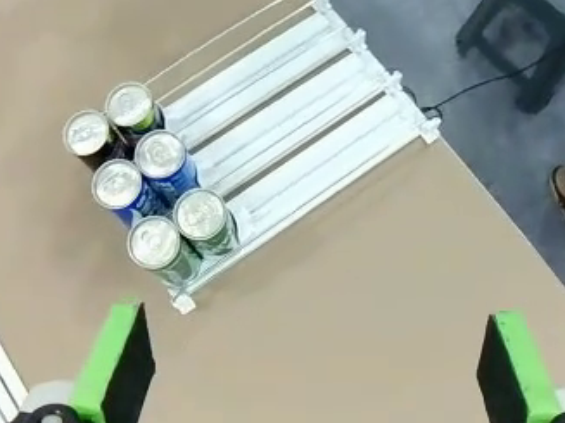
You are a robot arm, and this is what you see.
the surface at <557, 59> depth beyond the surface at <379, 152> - 28.1 inches
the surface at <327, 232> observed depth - 28.9 inches
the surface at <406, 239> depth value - 28.7 inches
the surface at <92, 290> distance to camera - 28.7 inches
